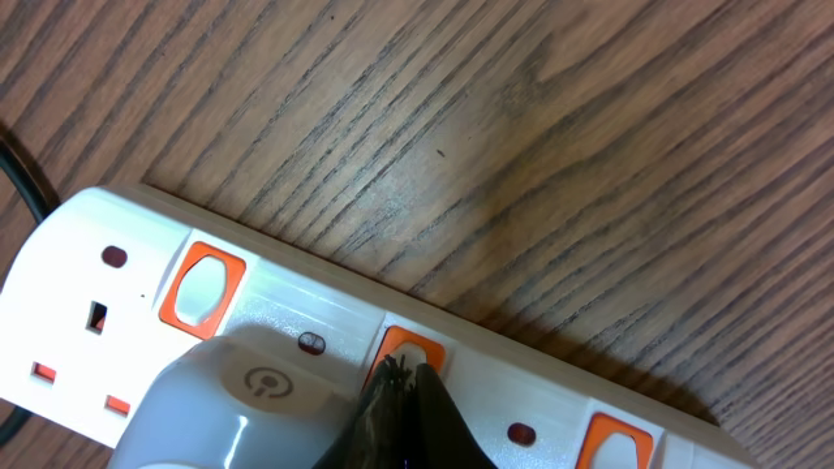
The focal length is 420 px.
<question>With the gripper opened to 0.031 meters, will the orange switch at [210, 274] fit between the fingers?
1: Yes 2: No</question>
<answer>1</answer>
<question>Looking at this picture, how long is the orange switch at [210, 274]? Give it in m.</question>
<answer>0.022 meters</answer>
